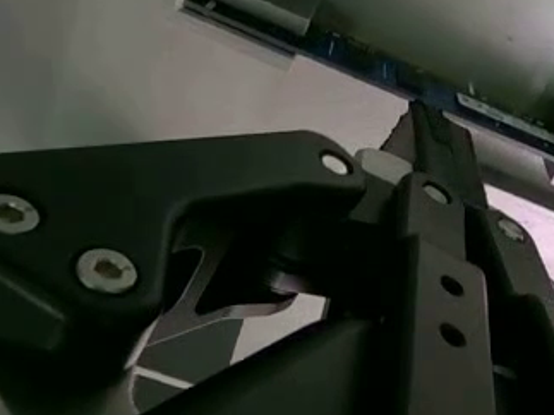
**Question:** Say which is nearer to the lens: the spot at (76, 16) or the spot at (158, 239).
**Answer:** The spot at (158, 239)

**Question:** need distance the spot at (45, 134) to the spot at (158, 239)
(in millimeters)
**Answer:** Approximately 149 millimeters

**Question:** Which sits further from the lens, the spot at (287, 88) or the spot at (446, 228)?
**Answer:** The spot at (287, 88)

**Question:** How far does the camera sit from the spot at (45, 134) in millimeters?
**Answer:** Approximately 222 millimeters

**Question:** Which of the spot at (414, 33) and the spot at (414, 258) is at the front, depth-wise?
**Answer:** The spot at (414, 258)

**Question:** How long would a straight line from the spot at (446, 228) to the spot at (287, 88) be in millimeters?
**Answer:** Approximately 98 millimeters

